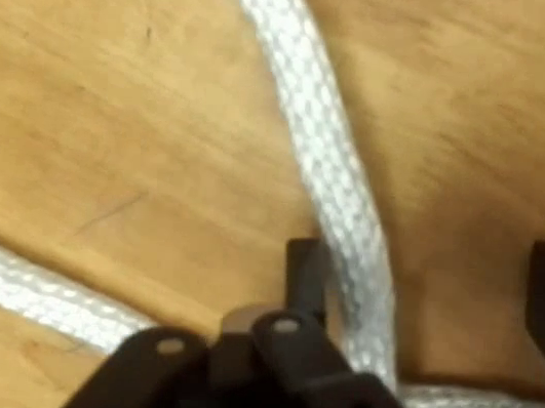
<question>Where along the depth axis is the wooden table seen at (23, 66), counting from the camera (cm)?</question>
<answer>19 cm</answer>
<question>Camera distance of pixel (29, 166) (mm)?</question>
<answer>198 mm</answer>
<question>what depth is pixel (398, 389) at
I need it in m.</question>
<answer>0.19 m</answer>
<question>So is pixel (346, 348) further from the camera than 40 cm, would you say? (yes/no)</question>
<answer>No</answer>
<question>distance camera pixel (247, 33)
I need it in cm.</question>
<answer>18 cm</answer>
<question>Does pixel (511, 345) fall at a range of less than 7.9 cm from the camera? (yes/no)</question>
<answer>No</answer>
